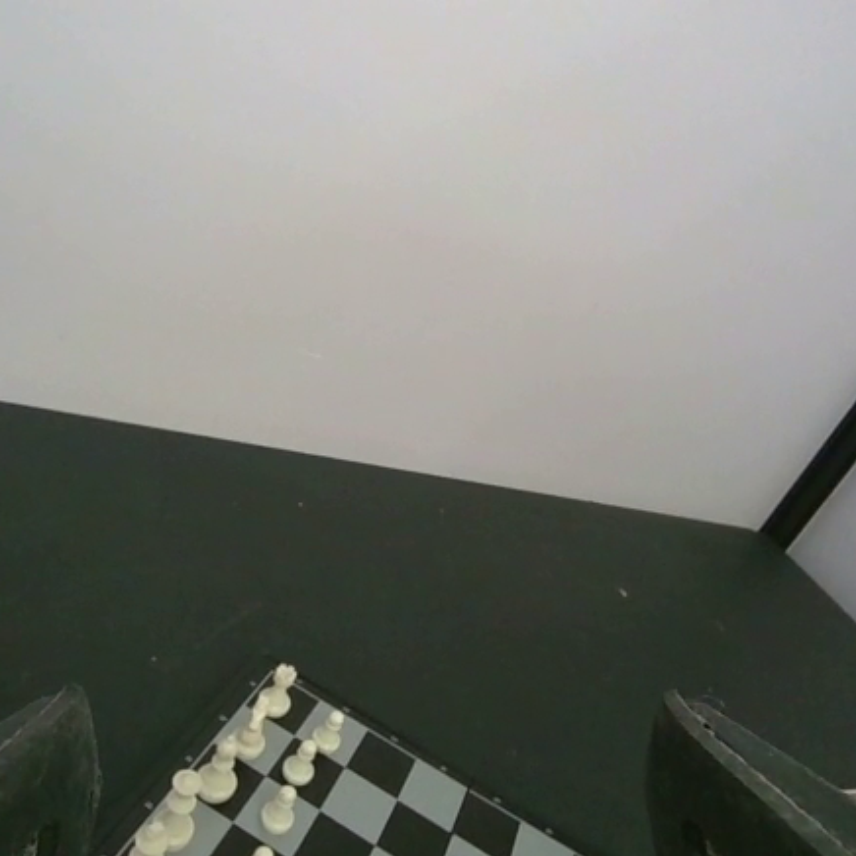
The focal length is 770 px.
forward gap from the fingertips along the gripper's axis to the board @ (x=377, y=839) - 0.190 m
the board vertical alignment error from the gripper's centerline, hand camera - 0.251 m down
